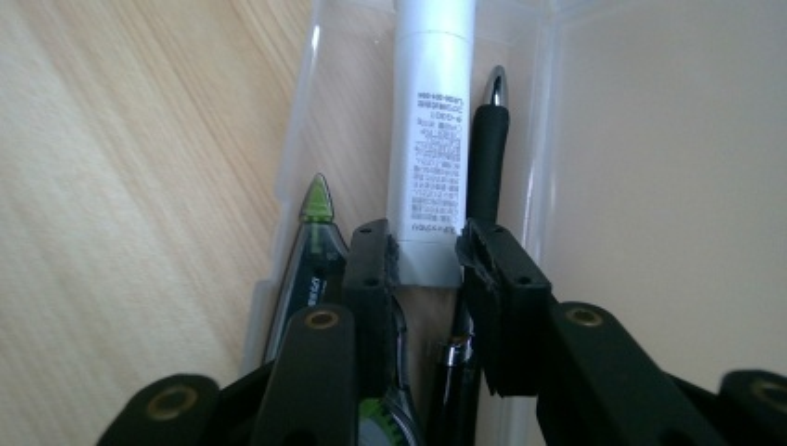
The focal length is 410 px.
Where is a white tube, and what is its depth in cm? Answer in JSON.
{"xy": [435, 23], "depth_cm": 9.1}
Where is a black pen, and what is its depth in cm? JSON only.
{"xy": [457, 376], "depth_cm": 10.8}
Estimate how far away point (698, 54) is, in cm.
16.5
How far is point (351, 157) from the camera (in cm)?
12.9
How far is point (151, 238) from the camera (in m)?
0.114
